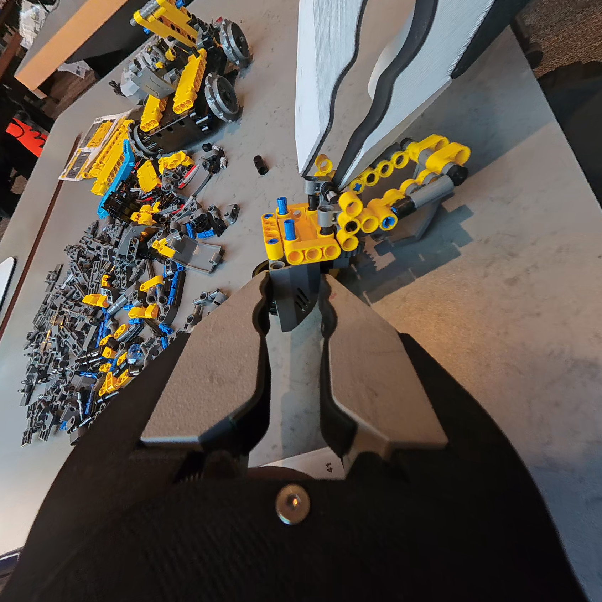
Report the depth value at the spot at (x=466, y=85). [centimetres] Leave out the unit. 17.8
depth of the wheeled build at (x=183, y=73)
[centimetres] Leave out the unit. 28.7
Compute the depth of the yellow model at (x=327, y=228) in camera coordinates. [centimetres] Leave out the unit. 13.0
